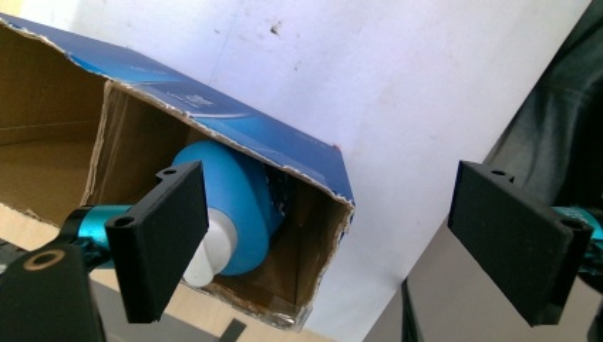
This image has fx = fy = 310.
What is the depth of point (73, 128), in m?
0.295
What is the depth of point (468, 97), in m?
0.315
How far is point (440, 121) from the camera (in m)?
0.323
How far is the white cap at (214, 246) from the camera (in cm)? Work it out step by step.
True size ≈ 3.6 cm
Edges: (200, 286), (226, 215)
Apparent size = √((226 − 200)² + (286 − 215)²) = 76 px
Depth = focal length × true size ÷ apparent size = 310 × 3.6 ÷ 76 = 14.7 cm
